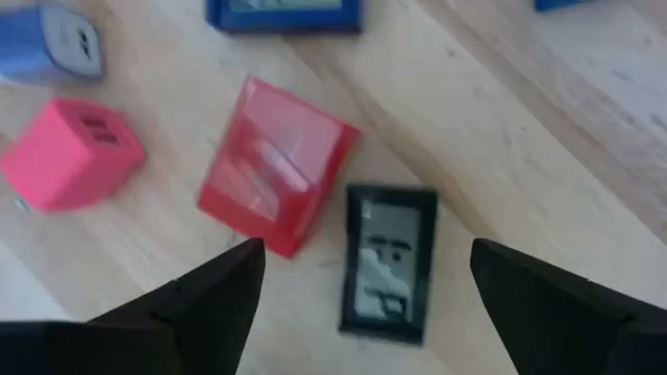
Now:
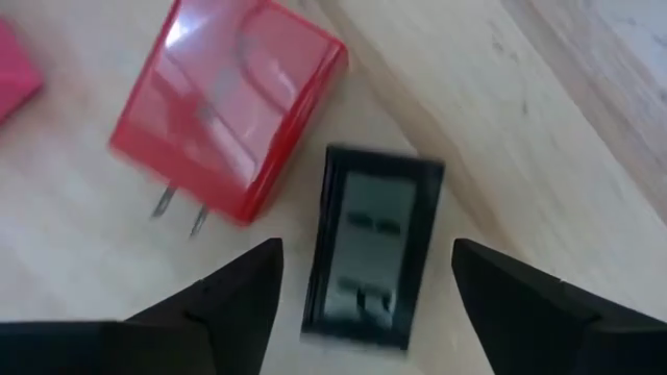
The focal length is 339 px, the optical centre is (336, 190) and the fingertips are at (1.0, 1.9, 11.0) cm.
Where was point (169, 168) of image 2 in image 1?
[239, 221]
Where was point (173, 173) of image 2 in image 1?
[242, 225]
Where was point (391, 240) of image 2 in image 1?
[403, 255]
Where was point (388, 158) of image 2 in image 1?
[396, 191]
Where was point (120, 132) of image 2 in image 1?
[206, 197]
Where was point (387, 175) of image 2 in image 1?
[394, 205]
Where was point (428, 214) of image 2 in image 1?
[430, 232]
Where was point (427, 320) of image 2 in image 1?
[439, 316]
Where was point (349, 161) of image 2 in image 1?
[366, 197]
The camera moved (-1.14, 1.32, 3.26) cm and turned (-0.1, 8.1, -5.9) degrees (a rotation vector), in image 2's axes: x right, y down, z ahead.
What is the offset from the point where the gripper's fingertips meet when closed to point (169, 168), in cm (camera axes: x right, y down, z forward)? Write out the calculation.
Same point in image 1: (239, 221)
Lens distortion: small
Corrected for the turn = (239, 221) rotated by (0.1, -8.1, 5.9) degrees = (182, 209)
Parallax in y = 209 - 168 = 41 px
Pixels from centre = 209 - 190 = 19 px
Depth = (focal length · move down - pixels from centre · move ahead) / parallax = (339 · 1.32 - 19 · 3.26) / 41 = (447.48 - 61.94) / 41 = 385.54 / 41 = 9.4 cm
Right of the camera = (x - centre x) · depth / focal length = (169 - 336) · 9.4 / 339 = -4.6 cm
Down from the camera = (y - centre y) · depth / focal length = (168 - 190) · 9.4 / 339 = -0.6 cm
Offset = (right, down, depth) - fingertips = (-4.6, -0.6, 9.4) - (1.0, 1.9, 11.0) = (-5.6, -2.5, -1.6) cm
Is that point where the fingertips would close? no
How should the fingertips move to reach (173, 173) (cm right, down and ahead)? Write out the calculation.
Same point in image 1: (242, 225)
Lens distortion: small
Corrected for the turn = (242, 225) rotated by (0.1, -8.1, 5.9) degrees = (185, 213)
Parallax in y = 213 - 173 = 40 px
Pixels from centre = 213 - 190 = 23 px
Depth = (focal length · move down - pixels from centre · move ahead) / parallax = (339 · 1.32 - 23 · 3.26) / 40 = (447.48 - 74.98) / 40 = 372.5 / 40 = 9.3 cm
Right of the camera = (x - centre x) · depth / focal length = (173 - 336) · 9.3 / 339 = -4.5 cm
Down from the camera = (y - centre y) · depth / focal length = (173 - 190) · 9.3 / 339 = -0.5 cm
Offset = (right, down, depth) - fingertips = (-4.5, -0.5, 9.3) - (1.0, 1.9, 11.0) = (-5.5, -2.4, -1.7) cm
Is that point where the fingertips would close? no
